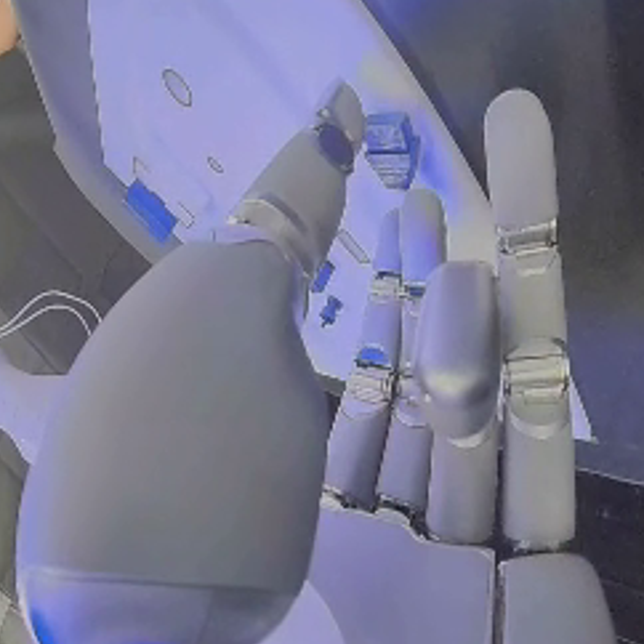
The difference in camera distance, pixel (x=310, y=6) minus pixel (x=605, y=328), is -3.6 centimetres.
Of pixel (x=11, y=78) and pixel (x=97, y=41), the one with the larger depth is pixel (x=11, y=78).
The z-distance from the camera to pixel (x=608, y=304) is 14.2 centimetres.
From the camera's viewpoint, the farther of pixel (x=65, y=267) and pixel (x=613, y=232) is pixel (x=65, y=267).
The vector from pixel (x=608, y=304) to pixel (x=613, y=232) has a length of 3.7 centimetres.
